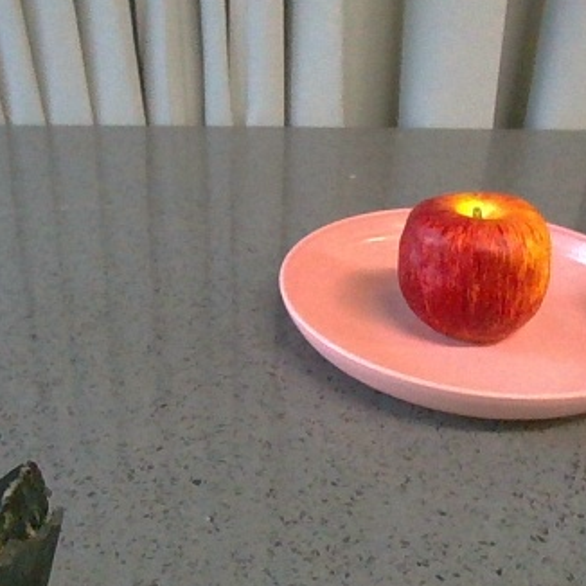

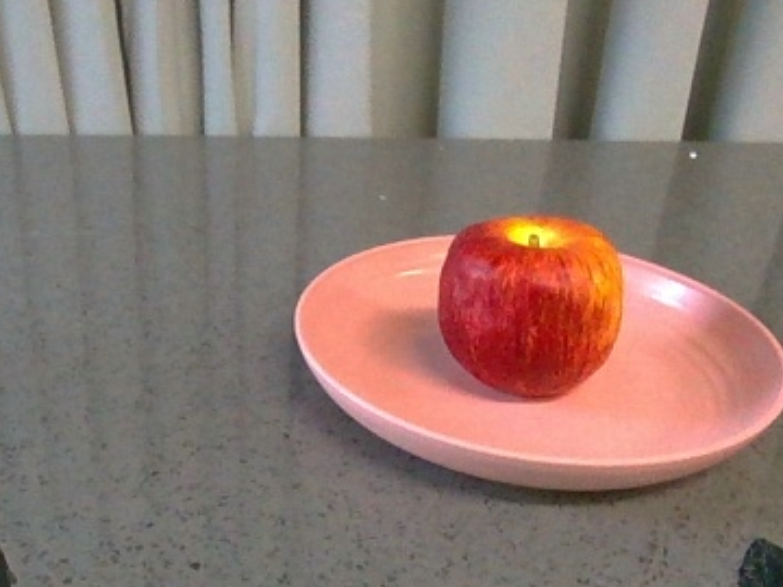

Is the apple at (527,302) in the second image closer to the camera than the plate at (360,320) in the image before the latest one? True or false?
true

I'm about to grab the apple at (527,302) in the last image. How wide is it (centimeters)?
6.9 cm

